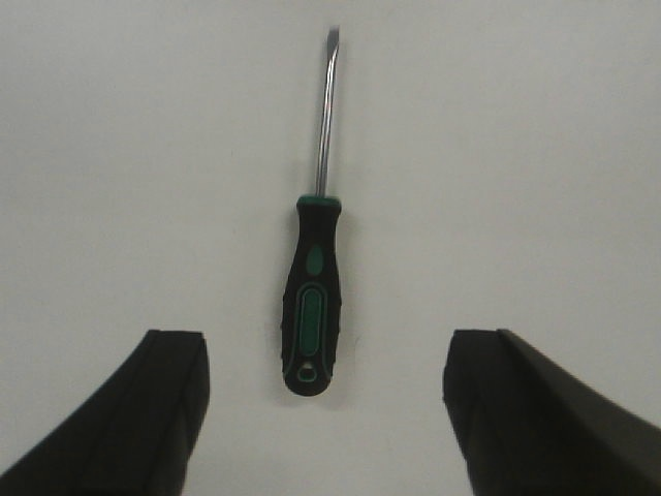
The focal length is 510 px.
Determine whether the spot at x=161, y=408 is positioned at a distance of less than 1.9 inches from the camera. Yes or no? no
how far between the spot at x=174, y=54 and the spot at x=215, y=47 They're about 1.0 inches apart.
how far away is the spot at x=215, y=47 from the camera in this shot The camera is 11.8 inches from the spot at x=215, y=47.
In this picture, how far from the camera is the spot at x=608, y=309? It's about 11.4 inches away.
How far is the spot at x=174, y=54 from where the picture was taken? Around 11.8 inches.
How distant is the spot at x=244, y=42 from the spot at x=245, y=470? Approximately 9.7 inches.
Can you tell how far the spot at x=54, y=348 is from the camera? That's 11.7 inches.
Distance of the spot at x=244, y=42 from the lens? Depth: 11.8 inches.
